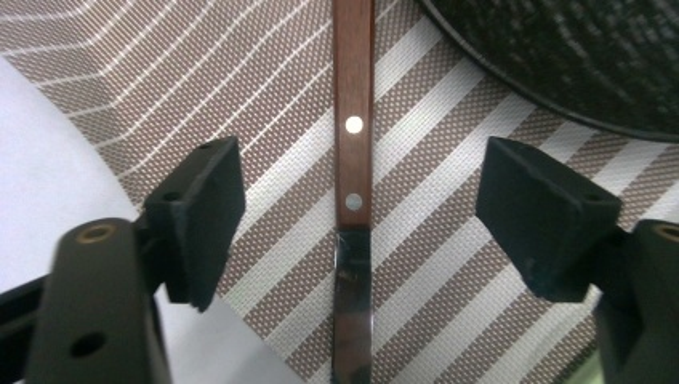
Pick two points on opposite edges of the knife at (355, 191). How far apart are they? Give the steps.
Real span ≈ 1.3 cm
Endpoints: (336, 191), (371, 192)
Span in pixels = √((371 − 336)² + (192 − 191)²) = 35 px
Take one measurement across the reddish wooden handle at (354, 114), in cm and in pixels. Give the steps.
Real span ≈ 1.3 cm
Endpoints: (335, 114), (372, 114)
Span in pixels = 372 − 335 = 37 px
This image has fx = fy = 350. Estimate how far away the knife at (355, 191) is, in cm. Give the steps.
Distance from the camera = focal length × real span / span in pixels = 350 × 1.3 / 35 = 13.0 cm
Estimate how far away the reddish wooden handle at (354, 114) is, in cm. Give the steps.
Distance from the camera = focal length × real span / span in pixels = 350 × 1.3 / 37 = 12.3 cm
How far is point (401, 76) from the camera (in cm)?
13.4
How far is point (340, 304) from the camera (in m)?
0.125
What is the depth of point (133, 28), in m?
0.138
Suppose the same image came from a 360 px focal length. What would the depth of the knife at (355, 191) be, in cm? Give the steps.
Distance from the camera = focal length × real span / span in pixels = 360 × 1.3 / 35 = 13.4 cm
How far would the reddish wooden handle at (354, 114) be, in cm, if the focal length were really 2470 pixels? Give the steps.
Distance from the camera = focal length × real span / span in pixels = 2470 × 1.3 / 37 = 86.8 cm
